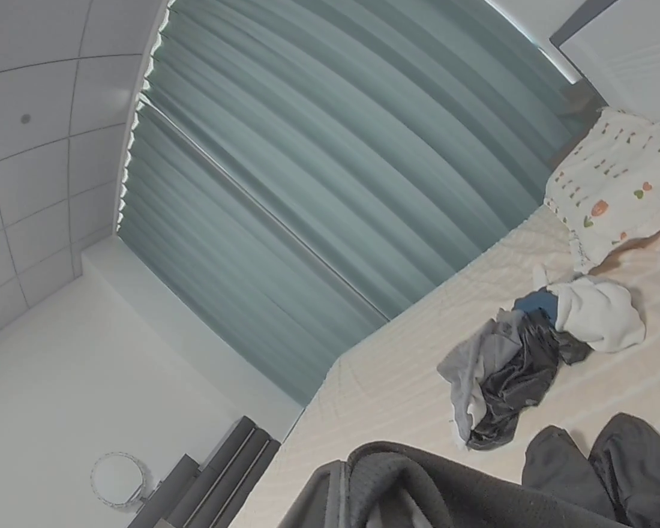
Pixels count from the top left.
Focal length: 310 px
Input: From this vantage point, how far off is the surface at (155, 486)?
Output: It's roughly 2182 millimeters from the lens.
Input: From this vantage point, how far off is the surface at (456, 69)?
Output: It's roughly 1316 millimeters from the lens.
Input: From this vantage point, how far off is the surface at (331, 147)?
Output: It's roughly 1758 millimeters from the lens.
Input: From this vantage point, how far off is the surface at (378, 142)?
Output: It's roughly 1637 millimeters from the lens.
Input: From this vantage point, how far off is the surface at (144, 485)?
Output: It's roughly 2140 millimeters from the lens.
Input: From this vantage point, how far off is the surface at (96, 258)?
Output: It's roughly 2856 millimeters from the lens.
